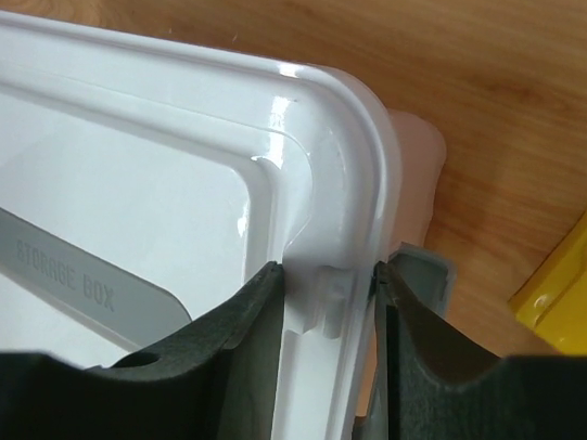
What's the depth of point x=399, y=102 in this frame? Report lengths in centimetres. That's 27 centimetres.
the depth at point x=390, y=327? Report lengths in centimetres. Maybe 9 centimetres.
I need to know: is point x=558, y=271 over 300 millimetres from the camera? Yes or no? no
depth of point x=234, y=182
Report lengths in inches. I'd estimate 6 inches.
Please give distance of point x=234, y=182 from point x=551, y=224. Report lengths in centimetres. Estimated: 18 centimetres.
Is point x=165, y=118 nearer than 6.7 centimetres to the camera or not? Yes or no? no
